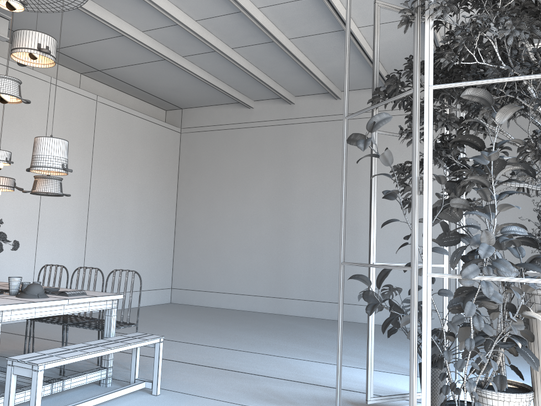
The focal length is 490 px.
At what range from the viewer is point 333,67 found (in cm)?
824

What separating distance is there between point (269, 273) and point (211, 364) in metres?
4.56

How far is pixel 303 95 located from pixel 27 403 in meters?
7.50

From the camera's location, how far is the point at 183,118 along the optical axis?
11059 millimetres

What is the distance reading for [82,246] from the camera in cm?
848

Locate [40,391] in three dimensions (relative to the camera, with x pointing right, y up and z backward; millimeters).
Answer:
(-1431, -1169, -3052)

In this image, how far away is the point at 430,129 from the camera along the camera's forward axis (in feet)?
9.65

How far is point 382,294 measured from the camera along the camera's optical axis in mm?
4483

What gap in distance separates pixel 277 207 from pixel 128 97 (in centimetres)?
385

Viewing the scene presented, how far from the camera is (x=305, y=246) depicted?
9471 mm

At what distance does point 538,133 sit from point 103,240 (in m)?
7.23

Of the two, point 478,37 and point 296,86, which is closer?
point 478,37

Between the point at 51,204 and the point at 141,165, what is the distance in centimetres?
231

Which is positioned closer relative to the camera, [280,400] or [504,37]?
[504,37]

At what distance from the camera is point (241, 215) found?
10.2 meters

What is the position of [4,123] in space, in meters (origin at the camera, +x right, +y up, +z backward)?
(-3.89, 1.16, -7.17)

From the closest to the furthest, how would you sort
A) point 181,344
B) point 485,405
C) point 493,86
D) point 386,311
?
point 493,86
point 485,405
point 181,344
point 386,311

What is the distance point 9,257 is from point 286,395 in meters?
5.06

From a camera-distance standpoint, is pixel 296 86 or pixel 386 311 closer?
pixel 386 311

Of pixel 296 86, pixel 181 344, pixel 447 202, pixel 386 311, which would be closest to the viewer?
pixel 447 202

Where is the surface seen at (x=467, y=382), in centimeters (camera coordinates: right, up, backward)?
(123, -113, -310)

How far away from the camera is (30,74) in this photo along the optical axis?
297 inches

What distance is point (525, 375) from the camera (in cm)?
537
